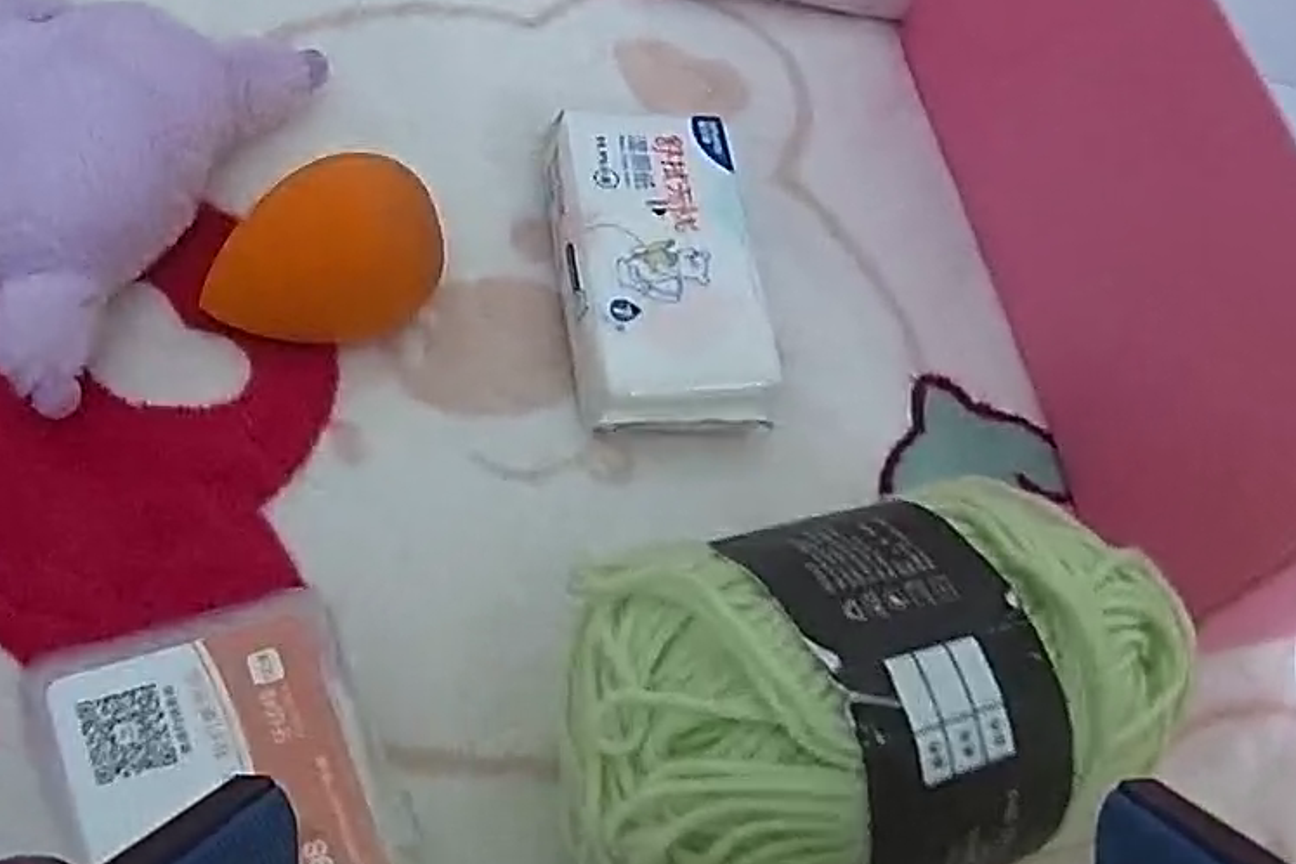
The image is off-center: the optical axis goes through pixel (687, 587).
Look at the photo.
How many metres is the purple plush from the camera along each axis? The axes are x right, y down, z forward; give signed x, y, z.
(-0.129, -0.069, 0.236)

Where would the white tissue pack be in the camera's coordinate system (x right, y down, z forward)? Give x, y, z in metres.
(-0.004, -0.047, 0.291)

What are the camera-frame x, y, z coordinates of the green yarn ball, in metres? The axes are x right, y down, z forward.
(0.022, 0.036, 0.194)

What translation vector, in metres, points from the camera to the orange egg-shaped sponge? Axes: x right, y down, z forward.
(-0.075, -0.046, 0.262)

